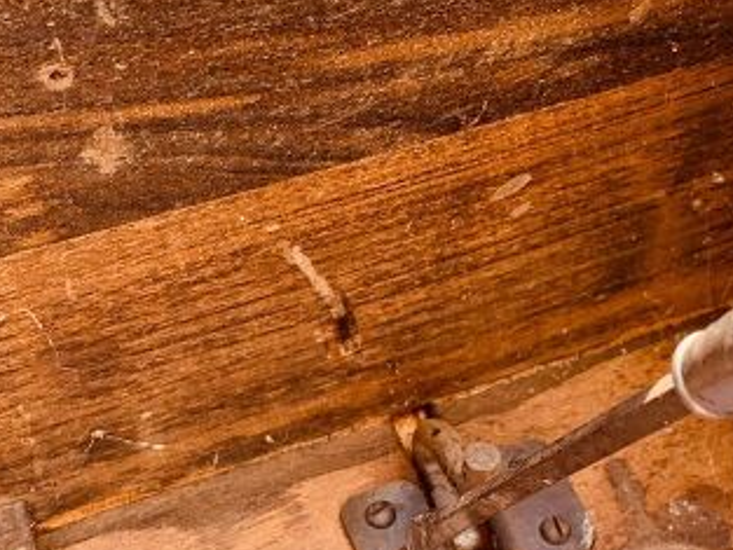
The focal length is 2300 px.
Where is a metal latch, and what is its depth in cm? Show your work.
Location: (474, 546)
Edge pixels: (345, 532), (591, 520)
Apparent span = √((591 − 345)² + (532 − 520)²) = 246 px
Real span ≈ 4.2 cm
Distance = focal length × real span ÷ apparent span = 2300 × 4.2 ÷ 246 = 39.3 cm
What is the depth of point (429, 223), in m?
0.383
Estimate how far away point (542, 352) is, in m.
0.423
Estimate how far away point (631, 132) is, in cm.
38.7
